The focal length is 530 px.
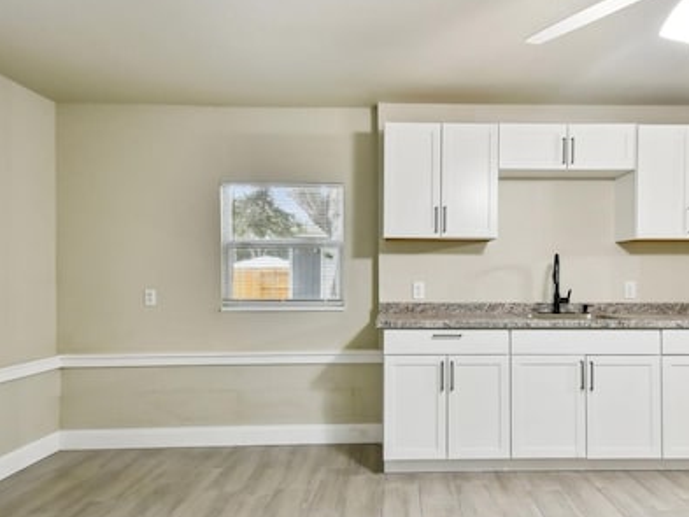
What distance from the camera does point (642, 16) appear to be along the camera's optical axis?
92.1 inches

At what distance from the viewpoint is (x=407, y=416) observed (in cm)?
315

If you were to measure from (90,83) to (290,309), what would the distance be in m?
1.94

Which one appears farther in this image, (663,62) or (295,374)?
(295,374)

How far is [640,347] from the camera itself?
2.96 m

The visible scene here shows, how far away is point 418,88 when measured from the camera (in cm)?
345

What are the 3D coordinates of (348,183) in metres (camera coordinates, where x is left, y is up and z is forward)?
(-0.04, 0.55, 3.91)

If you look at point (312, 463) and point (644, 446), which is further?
point (312, 463)

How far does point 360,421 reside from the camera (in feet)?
12.7

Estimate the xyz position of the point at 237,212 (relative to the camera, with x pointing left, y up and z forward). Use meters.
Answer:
(0.75, 0.33, 3.98)

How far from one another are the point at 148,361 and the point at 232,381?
604 mm

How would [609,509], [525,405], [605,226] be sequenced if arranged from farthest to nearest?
[605,226], [525,405], [609,509]

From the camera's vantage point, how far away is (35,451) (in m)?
3.77

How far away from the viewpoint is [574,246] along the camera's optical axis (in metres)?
3.63

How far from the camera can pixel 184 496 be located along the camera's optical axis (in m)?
3.04

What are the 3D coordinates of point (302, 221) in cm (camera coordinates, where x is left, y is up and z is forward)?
(29, 27, 393)

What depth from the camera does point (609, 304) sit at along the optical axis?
3.58m

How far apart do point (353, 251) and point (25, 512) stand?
2.37m

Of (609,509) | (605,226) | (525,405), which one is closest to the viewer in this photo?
(609,509)

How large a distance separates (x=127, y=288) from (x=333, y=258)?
1494 mm

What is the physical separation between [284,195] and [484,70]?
5.47 ft

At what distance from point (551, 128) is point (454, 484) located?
7.57 ft

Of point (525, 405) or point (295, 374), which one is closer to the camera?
point (525, 405)
